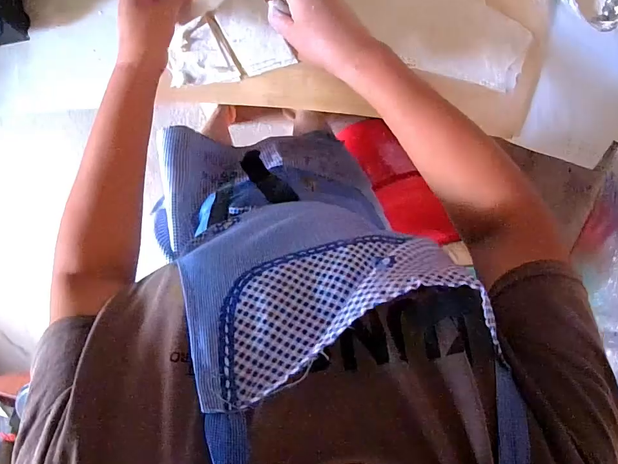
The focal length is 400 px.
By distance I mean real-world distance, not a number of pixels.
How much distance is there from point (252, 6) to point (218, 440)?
17.57 inches

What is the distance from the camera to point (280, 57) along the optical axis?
0.463 metres

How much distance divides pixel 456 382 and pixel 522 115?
52.1 centimetres

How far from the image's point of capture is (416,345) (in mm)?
224

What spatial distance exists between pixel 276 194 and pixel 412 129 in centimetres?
21.7

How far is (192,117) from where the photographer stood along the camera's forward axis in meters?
1.266

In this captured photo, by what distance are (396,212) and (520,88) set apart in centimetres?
33.1

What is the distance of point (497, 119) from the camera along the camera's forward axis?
566mm

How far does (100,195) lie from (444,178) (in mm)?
304

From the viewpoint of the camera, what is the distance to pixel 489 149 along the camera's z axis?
0.320 m

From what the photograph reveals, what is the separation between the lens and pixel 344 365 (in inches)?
8.71

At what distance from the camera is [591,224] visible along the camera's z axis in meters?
0.715

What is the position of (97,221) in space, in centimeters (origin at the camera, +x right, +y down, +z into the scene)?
(-18.3, -0.9, 31.2)

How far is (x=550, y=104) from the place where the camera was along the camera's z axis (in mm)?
555

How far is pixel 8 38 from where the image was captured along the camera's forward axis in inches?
14.70

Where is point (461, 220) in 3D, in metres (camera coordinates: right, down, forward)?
(0.139, -0.010, 0.345)

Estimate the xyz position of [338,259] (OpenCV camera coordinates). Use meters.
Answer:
(0.020, 0.018, 0.267)
